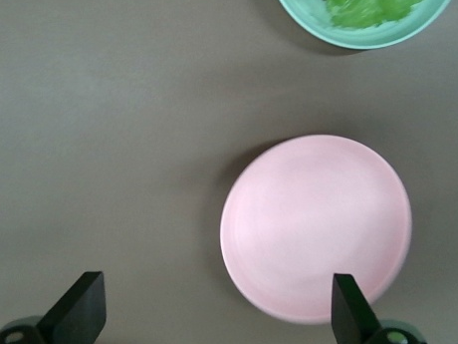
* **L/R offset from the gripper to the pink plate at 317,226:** right: 9.2 cm
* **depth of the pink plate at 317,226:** 42.1 cm
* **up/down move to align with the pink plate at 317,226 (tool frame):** down: 4.3 cm
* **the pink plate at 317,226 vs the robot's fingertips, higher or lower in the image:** higher
